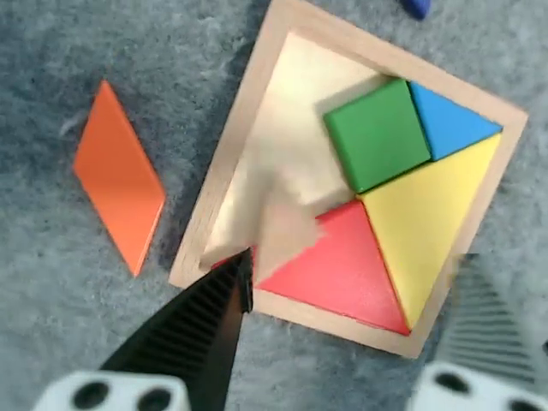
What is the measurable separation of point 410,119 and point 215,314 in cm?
11.5

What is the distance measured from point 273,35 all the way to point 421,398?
0.133 metres

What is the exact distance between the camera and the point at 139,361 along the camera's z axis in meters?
0.081

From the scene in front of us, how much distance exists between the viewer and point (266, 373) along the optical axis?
17.7cm

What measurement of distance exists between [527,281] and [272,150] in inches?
5.55

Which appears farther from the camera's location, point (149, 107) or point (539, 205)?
point (539, 205)

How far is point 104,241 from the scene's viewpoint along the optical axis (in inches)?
6.30

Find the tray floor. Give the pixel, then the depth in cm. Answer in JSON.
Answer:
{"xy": [292, 111], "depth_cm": 16.2}

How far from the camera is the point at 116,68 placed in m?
0.153

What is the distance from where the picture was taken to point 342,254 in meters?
0.165

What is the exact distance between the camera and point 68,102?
0.498 ft

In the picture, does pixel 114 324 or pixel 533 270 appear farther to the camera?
pixel 533 270

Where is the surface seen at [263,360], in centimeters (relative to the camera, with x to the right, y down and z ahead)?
(-0.5, 7.0, 17.6)

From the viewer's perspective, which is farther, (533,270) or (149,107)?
(533,270)

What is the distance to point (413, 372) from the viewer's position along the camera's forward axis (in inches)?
7.35

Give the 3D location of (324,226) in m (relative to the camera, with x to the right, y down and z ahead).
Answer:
(0.021, 0.009, 0.163)

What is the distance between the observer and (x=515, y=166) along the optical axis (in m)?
0.181
